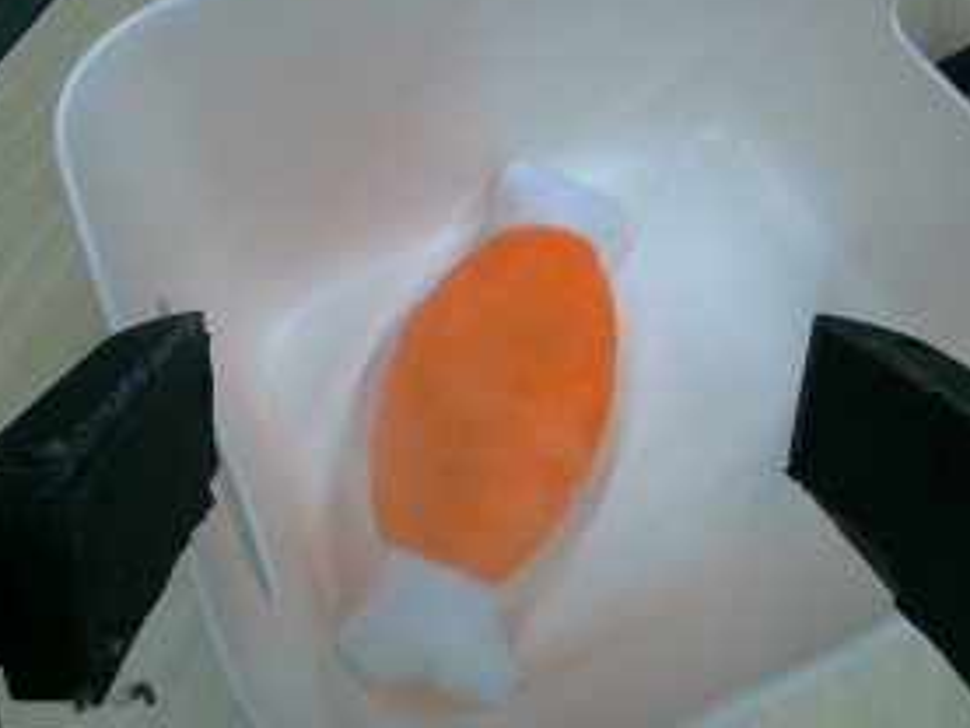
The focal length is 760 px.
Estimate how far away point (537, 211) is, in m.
0.296
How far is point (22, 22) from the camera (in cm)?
123.6
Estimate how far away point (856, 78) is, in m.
0.267
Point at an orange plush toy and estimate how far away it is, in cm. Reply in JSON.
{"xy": [467, 509], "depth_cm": 24.2}
